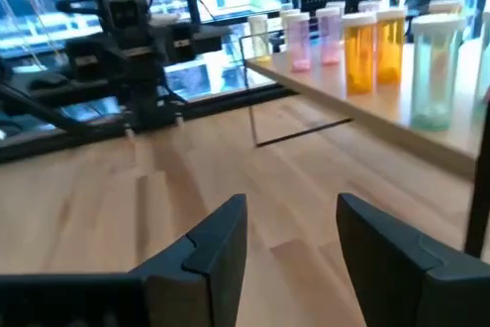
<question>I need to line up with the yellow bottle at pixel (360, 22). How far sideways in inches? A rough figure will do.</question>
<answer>Right 2 in.</answer>
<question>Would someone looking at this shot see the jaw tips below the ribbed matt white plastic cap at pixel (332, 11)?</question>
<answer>Yes.</answer>
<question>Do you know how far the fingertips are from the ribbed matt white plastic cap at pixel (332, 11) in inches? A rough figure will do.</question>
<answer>12 in.</answer>
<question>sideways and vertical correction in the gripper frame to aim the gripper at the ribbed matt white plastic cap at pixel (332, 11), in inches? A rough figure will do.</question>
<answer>Right 2 in, up 3 in.</answer>
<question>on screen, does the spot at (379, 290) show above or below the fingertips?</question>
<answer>Below.</answer>
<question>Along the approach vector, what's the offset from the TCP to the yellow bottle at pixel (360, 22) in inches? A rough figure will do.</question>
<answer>6 in.</answer>
